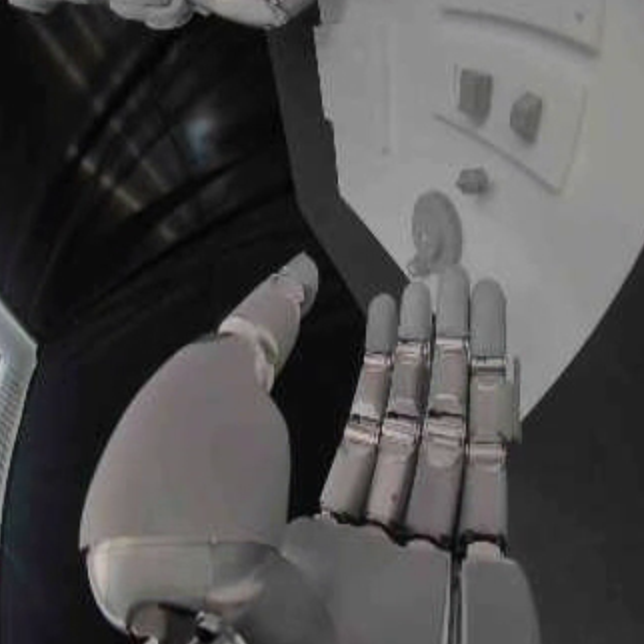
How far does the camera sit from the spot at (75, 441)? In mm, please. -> ~790 mm
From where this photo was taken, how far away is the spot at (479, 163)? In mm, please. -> ~154 mm
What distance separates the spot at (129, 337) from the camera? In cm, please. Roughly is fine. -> ~100 cm
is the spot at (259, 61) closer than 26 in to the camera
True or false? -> False
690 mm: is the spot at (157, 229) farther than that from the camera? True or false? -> True
